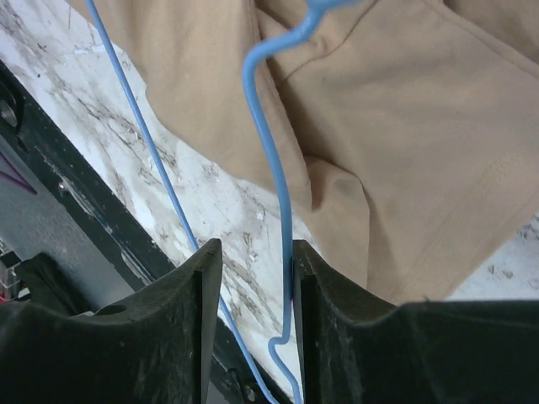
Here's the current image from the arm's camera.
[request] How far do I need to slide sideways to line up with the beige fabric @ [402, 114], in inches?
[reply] 2.4 inches right.
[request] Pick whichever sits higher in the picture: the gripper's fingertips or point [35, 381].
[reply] The gripper's fingertips.
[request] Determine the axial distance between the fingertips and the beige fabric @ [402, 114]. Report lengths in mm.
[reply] 32 millimetres.
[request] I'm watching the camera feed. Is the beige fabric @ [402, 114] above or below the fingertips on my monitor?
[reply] Above.
